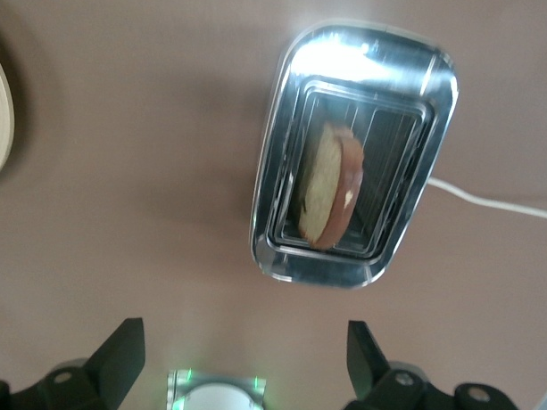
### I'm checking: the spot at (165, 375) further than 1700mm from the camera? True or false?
false

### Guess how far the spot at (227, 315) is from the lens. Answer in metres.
It's about 0.619m away.

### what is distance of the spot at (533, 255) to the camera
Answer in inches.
About 22.5in from the camera.

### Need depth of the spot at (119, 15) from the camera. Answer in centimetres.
It's roughly 41.6cm from the lens.

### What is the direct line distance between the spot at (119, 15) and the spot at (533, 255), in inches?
Just about 28.1in.

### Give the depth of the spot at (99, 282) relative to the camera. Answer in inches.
It's 23.1in away.

